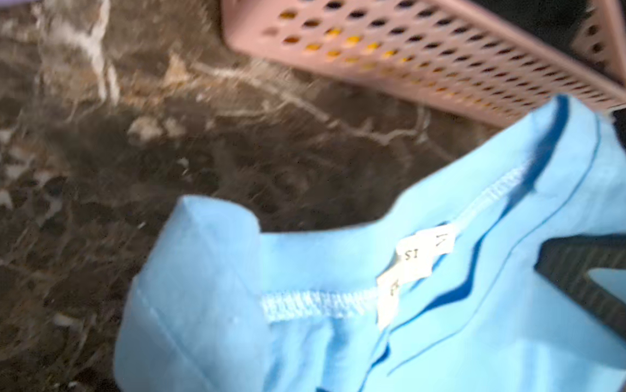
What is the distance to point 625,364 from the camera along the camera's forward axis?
7.32 inches

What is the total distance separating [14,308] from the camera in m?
0.11

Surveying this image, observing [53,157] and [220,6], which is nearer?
[53,157]

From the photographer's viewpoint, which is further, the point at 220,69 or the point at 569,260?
the point at 220,69

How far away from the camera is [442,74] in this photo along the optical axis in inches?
10.63

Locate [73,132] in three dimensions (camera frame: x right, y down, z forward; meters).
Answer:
(-0.100, -0.025, 0.136)

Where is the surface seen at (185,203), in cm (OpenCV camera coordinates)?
(-2.8, 0.2, 7.6)

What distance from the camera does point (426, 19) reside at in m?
0.21

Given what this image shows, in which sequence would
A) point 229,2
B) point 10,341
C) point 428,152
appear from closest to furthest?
1. point 10,341
2. point 229,2
3. point 428,152

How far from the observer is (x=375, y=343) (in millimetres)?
129

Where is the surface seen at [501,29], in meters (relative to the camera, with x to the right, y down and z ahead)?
(0.095, -0.083, 0.226)

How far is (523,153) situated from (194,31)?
0.507 ft

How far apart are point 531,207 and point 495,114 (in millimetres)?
222

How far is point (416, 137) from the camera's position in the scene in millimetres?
299

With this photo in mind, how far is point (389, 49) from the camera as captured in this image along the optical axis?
0.23 meters

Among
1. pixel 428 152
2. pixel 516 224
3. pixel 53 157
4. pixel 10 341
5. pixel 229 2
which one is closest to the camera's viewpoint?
pixel 10 341

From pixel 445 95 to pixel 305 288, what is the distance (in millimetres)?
240

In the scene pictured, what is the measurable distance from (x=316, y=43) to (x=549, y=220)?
13.1 cm

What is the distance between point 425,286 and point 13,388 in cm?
15.3

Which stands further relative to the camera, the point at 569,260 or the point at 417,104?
the point at 417,104

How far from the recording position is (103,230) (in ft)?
0.45

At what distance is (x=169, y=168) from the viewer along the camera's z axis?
16.2cm

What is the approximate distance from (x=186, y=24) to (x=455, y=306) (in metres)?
0.17
